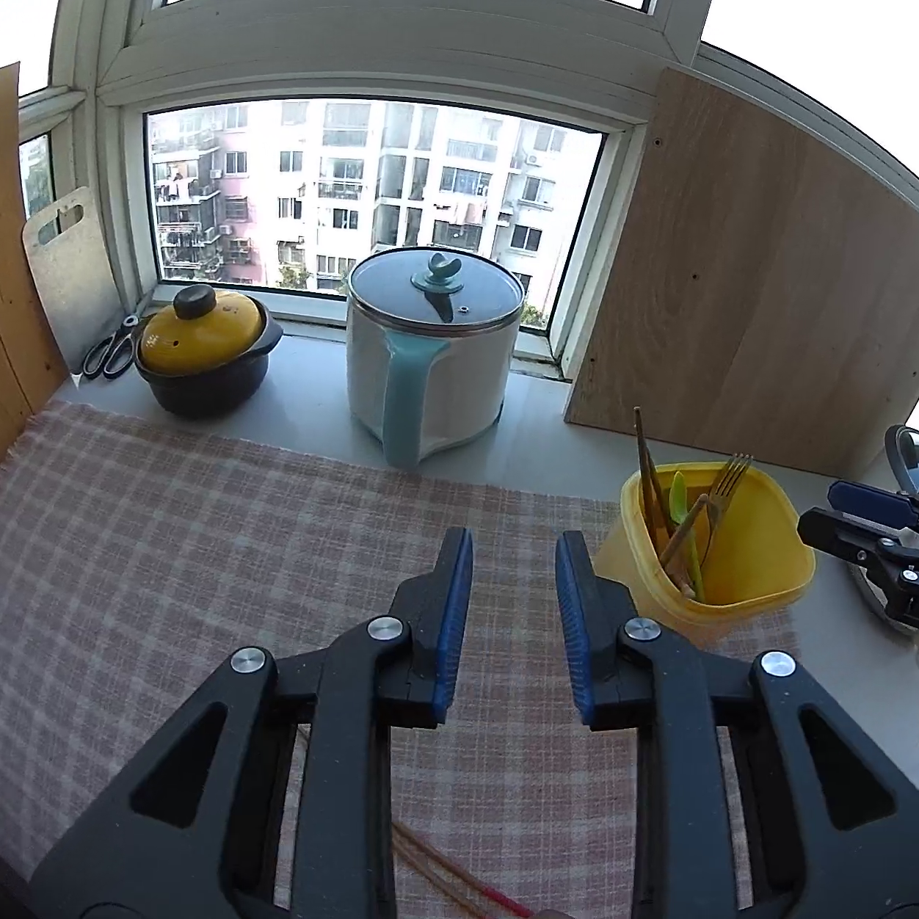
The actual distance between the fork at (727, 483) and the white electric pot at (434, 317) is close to 27.0 cm.
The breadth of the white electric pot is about 15.3 cm.
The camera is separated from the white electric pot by 36.1 cm.
